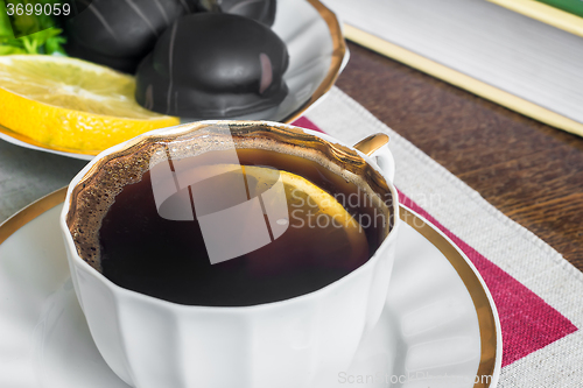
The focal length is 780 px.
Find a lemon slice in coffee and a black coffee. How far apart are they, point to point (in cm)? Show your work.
Lemon slice in coffee: pixel (309, 224), depth ≈ 19.0 cm
Black coffee: pixel (247, 275), depth ≈ 17.2 cm
Offset in the image plane ≈ 1.8 cm
Depth offset = 19.0 - 17.2 = 1.8 cm
Distance = sqrt(offset in the image plane^2 + depth offset^2) = sqrt(1.8^2 + 1.8^2) = 2.5 cm
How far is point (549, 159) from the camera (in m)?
0.283
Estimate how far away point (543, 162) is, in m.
0.281
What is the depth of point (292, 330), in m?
0.157
